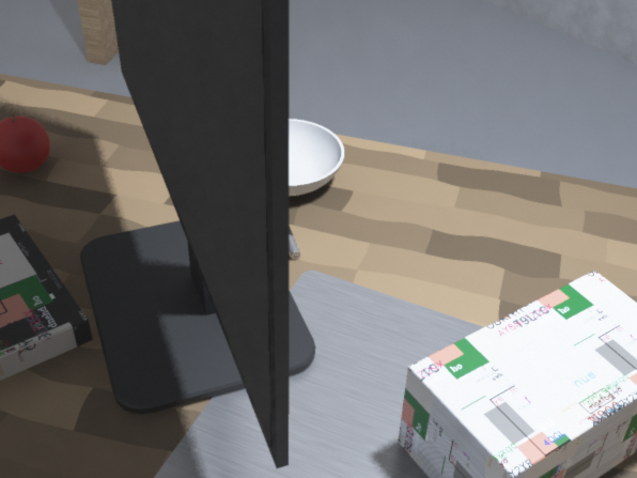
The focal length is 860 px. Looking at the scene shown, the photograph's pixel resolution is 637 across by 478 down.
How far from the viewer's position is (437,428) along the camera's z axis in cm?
60.8

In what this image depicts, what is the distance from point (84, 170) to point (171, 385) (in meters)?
0.33

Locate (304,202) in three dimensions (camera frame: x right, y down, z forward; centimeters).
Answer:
(-1.5, -3.8, 90.2)

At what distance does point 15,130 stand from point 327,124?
180.6cm

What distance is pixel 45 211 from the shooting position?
2.892ft

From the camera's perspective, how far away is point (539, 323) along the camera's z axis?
648 millimetres

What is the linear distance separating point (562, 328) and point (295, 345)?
0.22m

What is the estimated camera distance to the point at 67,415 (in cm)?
68.9

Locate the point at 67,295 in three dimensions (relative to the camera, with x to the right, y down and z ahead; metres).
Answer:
(-0.216, 0.049, 0.755)

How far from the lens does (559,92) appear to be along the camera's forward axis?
2.84 m

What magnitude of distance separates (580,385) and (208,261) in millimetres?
278

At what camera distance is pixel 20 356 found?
0.71 metres

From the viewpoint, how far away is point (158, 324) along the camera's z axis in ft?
2.46

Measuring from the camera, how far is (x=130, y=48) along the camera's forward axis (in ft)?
2.56

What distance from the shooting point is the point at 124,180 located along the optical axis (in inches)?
36.38

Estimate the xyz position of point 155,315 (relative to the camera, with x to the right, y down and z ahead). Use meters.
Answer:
(-0.142, 0.067, 0.757)

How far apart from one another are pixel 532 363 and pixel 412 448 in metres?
0.12
